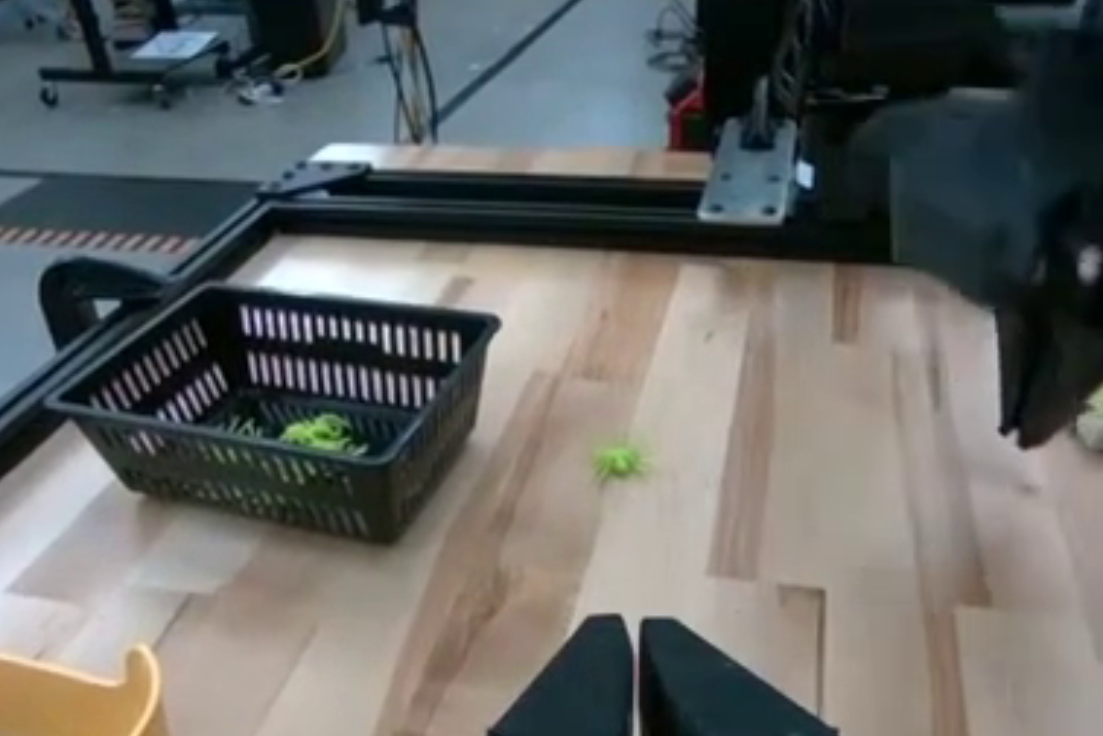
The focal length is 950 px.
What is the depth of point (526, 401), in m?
0.449
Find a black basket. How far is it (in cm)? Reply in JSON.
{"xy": [252, 357], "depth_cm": 45.3}
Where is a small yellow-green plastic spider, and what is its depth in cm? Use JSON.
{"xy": [620, 460], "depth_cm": 40.6}
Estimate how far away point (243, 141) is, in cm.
343.9
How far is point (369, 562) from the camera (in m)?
0.365
